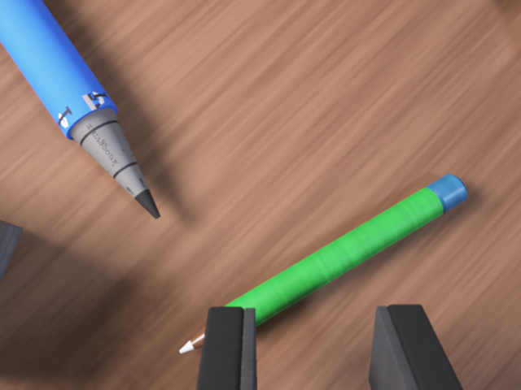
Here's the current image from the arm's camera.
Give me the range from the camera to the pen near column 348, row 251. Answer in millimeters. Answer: 121 mm
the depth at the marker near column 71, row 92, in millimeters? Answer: 115 mm
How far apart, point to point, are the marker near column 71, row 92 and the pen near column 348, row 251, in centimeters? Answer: 7.8 cm
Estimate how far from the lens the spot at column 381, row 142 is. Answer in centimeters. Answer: 13.4 cm
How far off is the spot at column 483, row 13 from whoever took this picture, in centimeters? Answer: 14.0 cm
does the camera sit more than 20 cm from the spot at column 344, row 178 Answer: no
